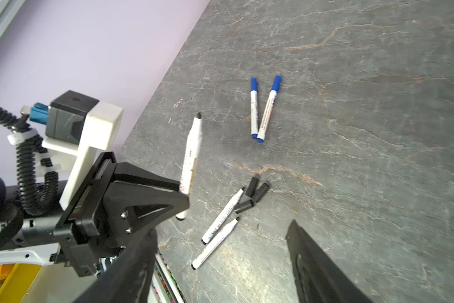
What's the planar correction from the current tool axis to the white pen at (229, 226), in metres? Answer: Right 0.017 metres; down 0.225 metres
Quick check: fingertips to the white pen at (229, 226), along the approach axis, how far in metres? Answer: 0.179 metres
